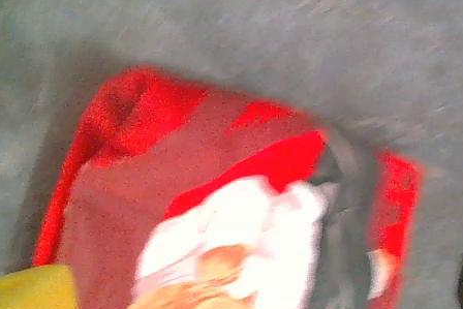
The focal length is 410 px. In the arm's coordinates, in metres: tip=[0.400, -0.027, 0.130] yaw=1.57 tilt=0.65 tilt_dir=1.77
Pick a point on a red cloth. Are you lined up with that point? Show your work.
Red cloth: pixel (137, 110)
Going straight down, the gripper lands at: (135, 159)
Gap right in the picture ≈ 0.005 m
Gap up in the picture ≈ 0.018 m
Picture right, in the arm's axes = (cos(yaw), sin(yaw)) = (cos(1.57), sin(1.57)) = (0.001, 1.000)
Picture up, in the arm's axes = (-sin(yaw), cos(yaw)) = (-1.000, 0.001)
Move = gap right × picture right + gap up × picture up = 0.005 × (0.001, 1.000) + 0.018 × (-1.000, 0.001) = (-0.018, 0.005) m
Goal = tip + move = (0.400, -0.027) + (-0.018, 0.005) = (0.382, -0.022) m
Length of the move = √((-0.018)² + 0.005²) = 0.019 m
Lined up (within 0.02 m)? 0.019 < 0.02, so yes
